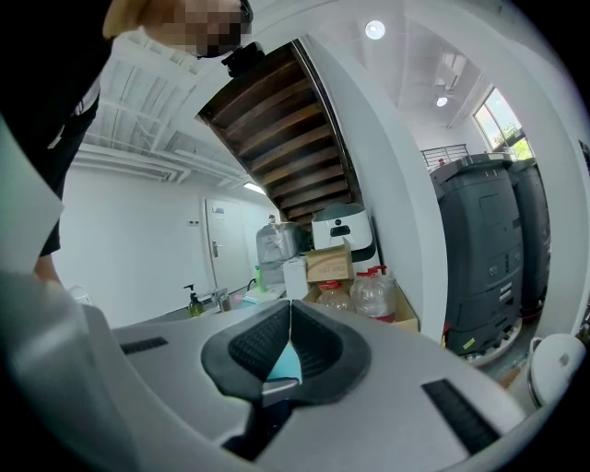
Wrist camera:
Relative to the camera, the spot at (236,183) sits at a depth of 2.83 m.
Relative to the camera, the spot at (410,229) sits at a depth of 0.41 m.
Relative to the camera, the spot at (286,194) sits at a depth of 2.16 m.
